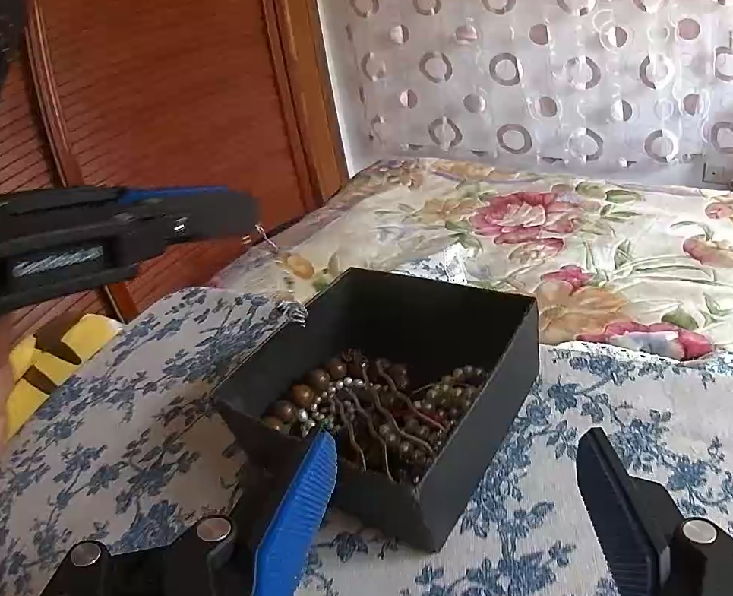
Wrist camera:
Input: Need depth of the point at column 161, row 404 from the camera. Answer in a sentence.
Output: The z-distance from the camera to the point at column 161, row 404 is 0.329 metres.
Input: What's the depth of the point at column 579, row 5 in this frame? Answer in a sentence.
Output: Along the camera's viewing axis, the point at column 579, row 5 is 1.467 metres out.
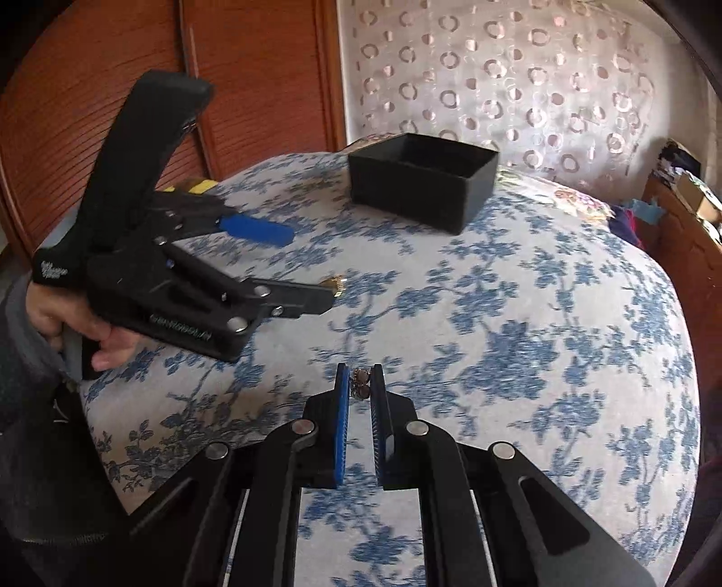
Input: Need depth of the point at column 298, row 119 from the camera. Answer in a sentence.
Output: The z-distance from the camera to the point at column 298, row 119 is 1.052 metres.
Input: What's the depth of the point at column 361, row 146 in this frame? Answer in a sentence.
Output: Along the camera's viewing axis, the point at column 361, row 146 is 1.241 metres out.
